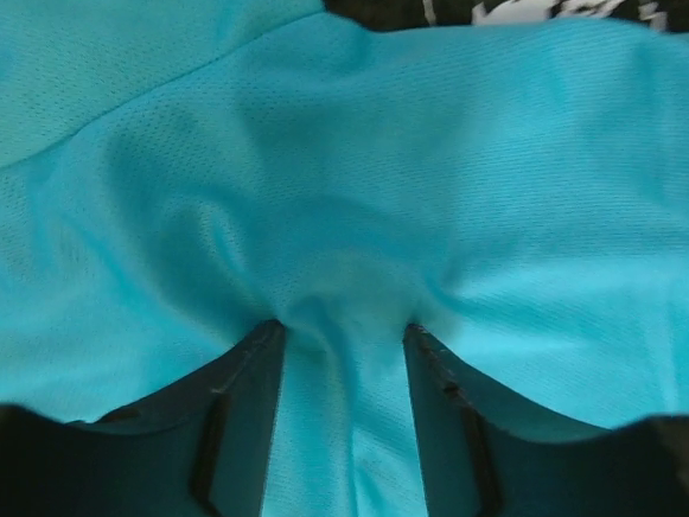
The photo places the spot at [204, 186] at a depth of 12.5 cm.
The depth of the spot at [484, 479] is 6.2 cm.
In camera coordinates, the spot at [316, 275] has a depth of 13.4 cm.
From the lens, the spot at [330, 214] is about 13.0 cm away.
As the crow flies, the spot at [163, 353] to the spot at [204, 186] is 5.7 cm.
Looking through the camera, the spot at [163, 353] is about 14.5 cm away.
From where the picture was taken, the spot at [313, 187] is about 12.8 cm away.
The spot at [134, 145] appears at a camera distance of 11.9 cm.
